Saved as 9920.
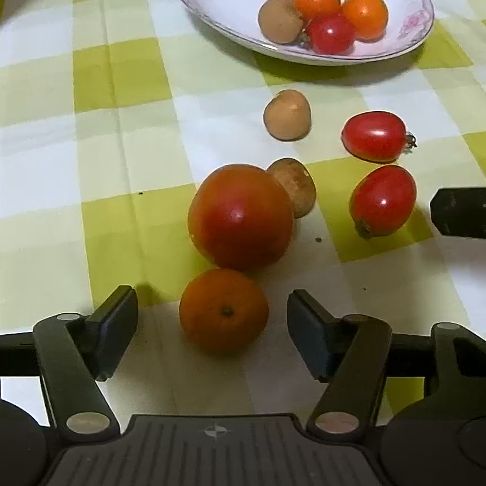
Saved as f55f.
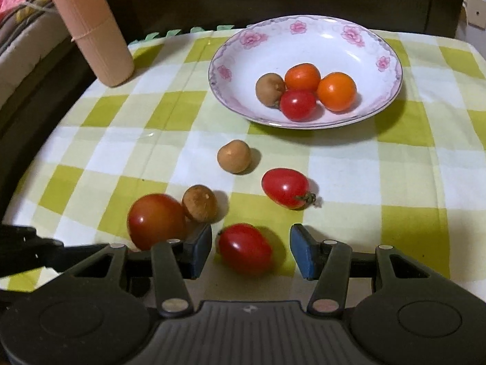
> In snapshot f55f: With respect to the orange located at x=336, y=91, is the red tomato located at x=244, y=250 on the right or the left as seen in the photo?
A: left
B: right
A
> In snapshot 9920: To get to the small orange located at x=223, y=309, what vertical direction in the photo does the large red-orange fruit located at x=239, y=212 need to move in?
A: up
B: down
B
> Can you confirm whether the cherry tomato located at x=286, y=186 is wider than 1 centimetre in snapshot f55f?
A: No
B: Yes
B
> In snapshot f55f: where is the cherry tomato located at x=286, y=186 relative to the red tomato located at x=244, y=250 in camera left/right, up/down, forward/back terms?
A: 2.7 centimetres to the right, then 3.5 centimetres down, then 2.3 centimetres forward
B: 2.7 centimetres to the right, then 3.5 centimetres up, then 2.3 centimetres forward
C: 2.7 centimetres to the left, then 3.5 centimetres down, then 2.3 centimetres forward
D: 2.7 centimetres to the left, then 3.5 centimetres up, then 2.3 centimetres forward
B
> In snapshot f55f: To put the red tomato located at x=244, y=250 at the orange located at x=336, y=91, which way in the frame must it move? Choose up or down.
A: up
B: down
A
